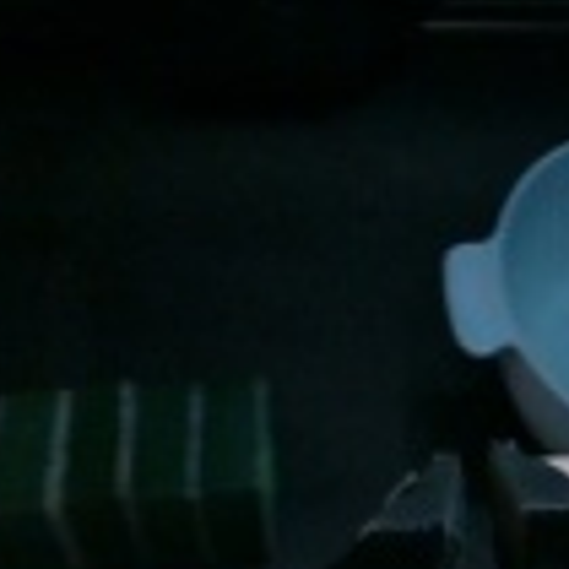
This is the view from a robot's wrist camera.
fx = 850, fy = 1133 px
<question>I'm trying to figure out if point (x=8, y=235) or point (x=382, y=550) is closer to the camera. Which? Answer in a sentence.</question>
<answer>Of the two, point (x=8, y=235) and point (x=382, y=550), the one nearest the camera is point (x=382, y=550).</answer>
<question>Estimate the camera's range to point (x=8, y=159). No need to be exact. Answer in a sentence.</question>
<answer>Measured from the camera, point (x=8, y=159) is 47 cm away.</answer>
<question>I want to know how far point (x=176, y=268) is from the camera. No need to be exact. Answer in a sentence.</question>
<answer>In this image, the depth of point (x=176, y=268) is roughly 42 cm.</answer>
